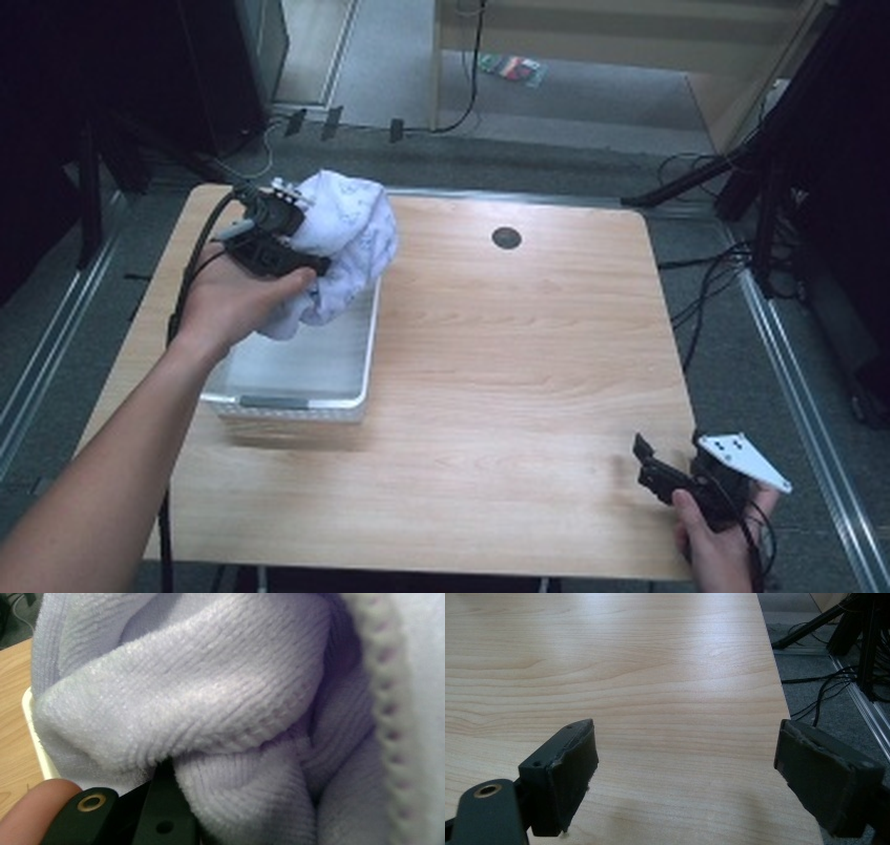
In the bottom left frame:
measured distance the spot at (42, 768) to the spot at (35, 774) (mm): 109
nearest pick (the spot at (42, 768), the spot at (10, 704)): spot at (42, 768)
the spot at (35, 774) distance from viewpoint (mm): 263
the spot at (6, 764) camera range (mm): 266
